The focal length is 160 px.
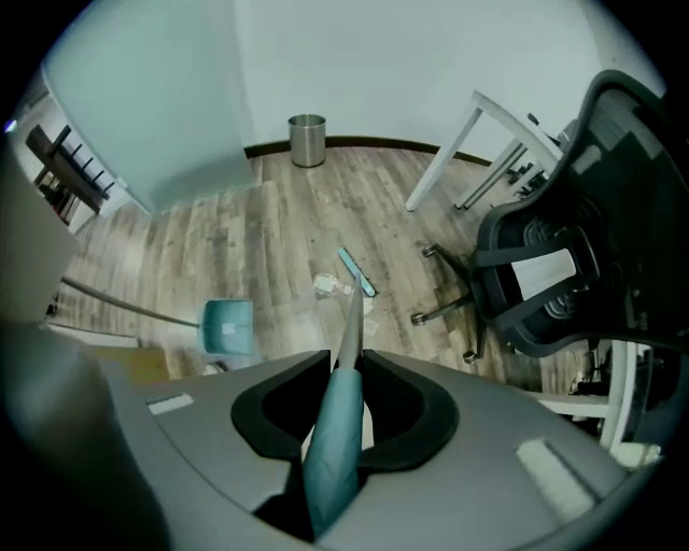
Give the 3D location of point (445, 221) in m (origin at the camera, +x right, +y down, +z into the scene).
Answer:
(0.656, -0.349, 0.979)

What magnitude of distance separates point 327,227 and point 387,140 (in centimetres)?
100.6

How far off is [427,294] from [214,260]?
1.087m

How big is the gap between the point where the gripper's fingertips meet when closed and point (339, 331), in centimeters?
58.5

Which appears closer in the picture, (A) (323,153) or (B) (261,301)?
(B) (261,301)

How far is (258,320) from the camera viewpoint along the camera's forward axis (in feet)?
2.032

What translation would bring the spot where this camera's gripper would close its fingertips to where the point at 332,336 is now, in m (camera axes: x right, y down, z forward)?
(-0.061, 0.213, 0.539)

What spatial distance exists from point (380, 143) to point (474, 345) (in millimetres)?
1599

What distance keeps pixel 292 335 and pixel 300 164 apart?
3.391 feet

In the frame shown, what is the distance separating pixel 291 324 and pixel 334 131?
130.2 centimetres

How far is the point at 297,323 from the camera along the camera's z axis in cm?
64.2

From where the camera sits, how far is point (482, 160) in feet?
4.617

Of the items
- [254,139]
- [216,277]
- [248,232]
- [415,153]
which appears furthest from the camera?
[415,153]

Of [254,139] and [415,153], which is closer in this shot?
[254,139]

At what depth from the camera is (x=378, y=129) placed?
1.011 m

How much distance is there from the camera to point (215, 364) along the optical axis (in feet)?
1.683

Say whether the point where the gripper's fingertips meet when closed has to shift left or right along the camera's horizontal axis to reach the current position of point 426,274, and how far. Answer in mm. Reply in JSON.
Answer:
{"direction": "right", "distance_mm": 424}

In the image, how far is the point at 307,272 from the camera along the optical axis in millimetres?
721

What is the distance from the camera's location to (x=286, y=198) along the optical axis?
0.846 metres

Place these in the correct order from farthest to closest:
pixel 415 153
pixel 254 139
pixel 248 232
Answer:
pixel 415 153, pixel 254 139, pixel 248 232

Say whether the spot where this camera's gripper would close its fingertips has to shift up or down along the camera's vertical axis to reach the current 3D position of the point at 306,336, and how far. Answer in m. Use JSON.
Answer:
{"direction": "down", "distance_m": 0.210}

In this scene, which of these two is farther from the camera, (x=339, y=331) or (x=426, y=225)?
(x=426, y=225)

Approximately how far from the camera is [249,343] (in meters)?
0.576

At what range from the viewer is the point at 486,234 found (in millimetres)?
411

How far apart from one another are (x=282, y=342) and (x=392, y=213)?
890mm

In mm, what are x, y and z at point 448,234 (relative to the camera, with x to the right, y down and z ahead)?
(650, -250, 943)

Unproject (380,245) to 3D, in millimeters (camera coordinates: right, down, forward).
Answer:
(167, -139, 826)
